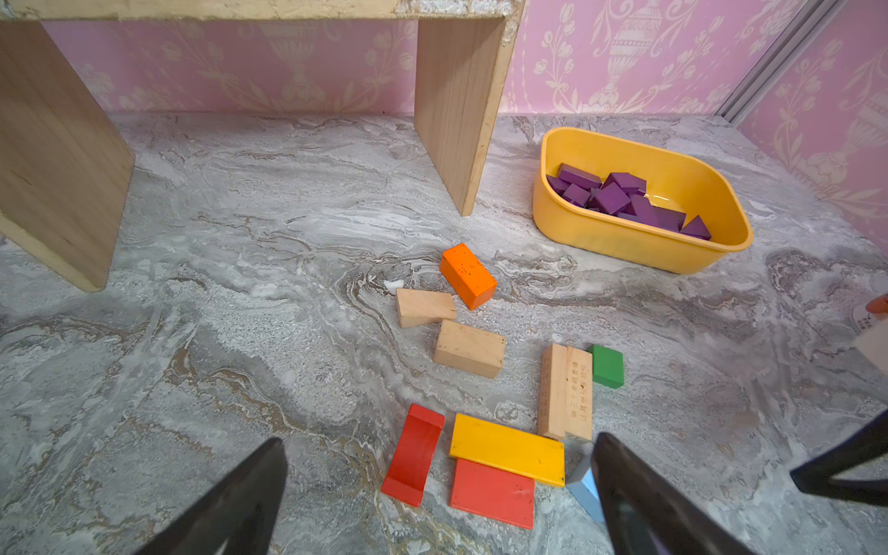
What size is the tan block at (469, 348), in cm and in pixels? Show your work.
True size ≈ 6.0 cm
Opposite edges: (437, 339), (503, 359)
Size in pixels = √((503 − 437)² + (359 − 339)²) = 69 px
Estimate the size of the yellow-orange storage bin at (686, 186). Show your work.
True size ≈ 24.9 cm
Opposite edges: (536, 176), (752, 232)
Size in pixels = √((752 − 536)² + (232 − 176)²) = 223 px
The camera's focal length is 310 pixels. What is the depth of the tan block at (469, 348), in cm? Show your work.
Distance = focal length × true size ÷ size in pixels = 310 × 6.0 ÷ 69 = 27.0 cm
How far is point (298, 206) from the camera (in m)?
0.382
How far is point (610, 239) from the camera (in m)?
0.361
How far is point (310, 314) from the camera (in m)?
0.306
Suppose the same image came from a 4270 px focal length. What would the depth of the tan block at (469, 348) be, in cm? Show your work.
Distance = focal length × true size ÷ size in pixels = 4270 × 6.0 ÷ 69 = 371.3 cm
